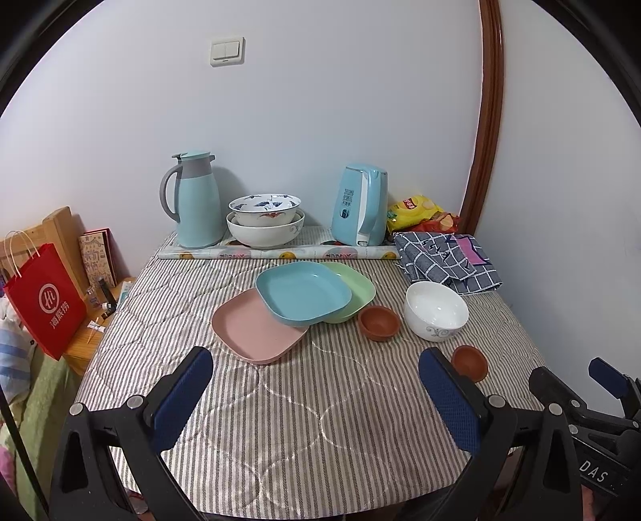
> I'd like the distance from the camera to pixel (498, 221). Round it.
24 inches
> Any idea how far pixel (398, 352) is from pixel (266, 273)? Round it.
10 inches
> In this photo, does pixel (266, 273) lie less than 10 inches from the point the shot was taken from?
No
